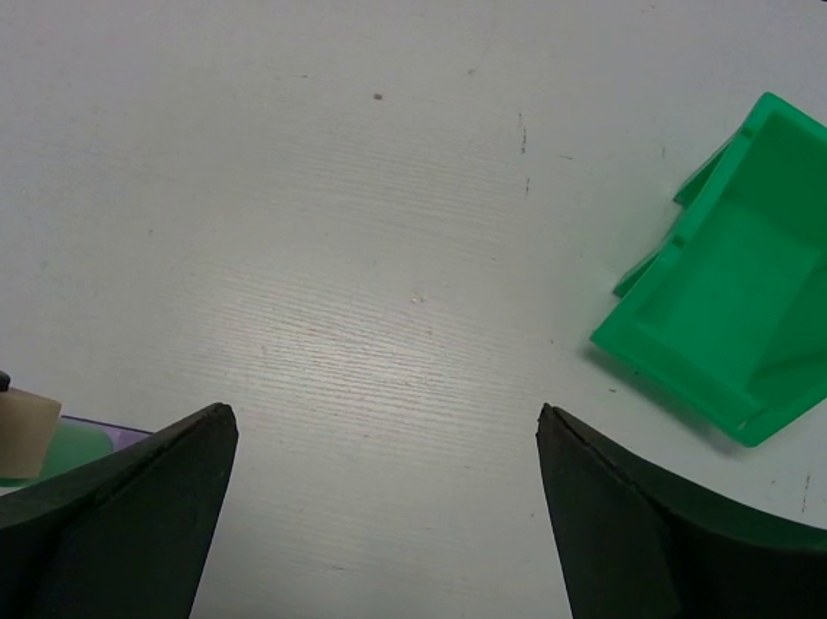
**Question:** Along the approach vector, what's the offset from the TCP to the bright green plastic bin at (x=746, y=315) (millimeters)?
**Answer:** That'd be 192 millimeters.

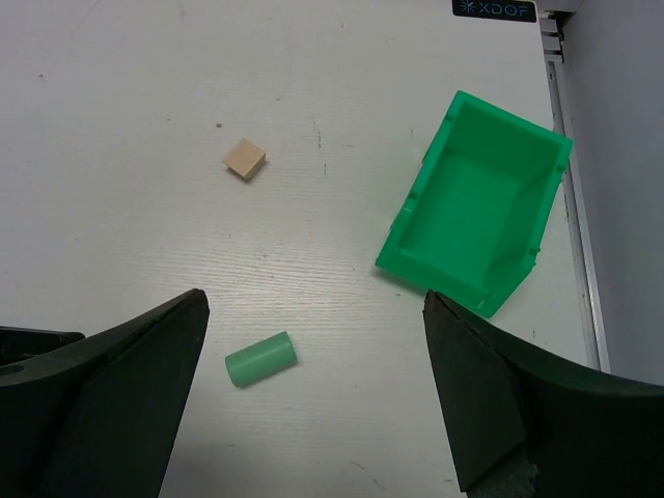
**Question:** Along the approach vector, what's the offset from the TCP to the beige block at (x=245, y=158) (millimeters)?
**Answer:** That'd be 261 millimeters.

